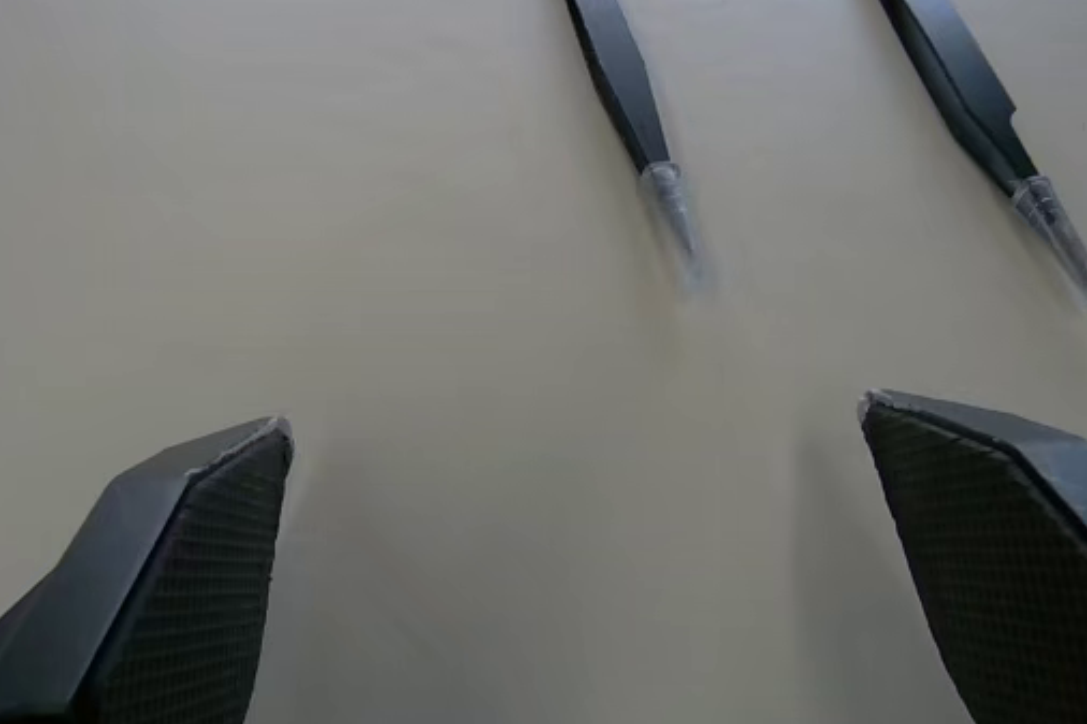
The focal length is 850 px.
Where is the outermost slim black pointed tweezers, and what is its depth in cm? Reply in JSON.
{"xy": [959, 78], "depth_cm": 14.8}
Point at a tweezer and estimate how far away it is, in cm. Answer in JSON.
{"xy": [606, 39], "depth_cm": 14.8}
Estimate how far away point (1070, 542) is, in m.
0.063
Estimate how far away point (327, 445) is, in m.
0.109
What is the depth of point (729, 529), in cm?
10.7
